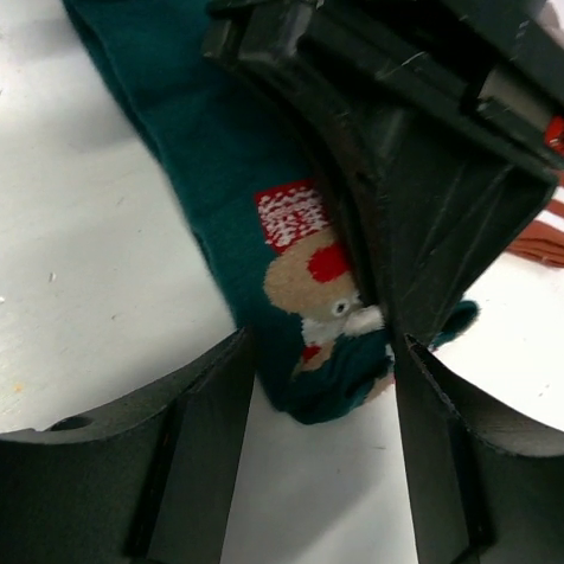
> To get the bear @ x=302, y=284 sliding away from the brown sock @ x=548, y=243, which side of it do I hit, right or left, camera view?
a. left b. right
b.
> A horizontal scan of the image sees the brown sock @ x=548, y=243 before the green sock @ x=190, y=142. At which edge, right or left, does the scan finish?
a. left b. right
a.
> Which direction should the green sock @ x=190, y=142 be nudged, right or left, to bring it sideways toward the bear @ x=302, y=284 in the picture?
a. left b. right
b.
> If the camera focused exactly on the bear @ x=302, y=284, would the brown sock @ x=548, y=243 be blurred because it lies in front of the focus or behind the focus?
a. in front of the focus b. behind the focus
b.
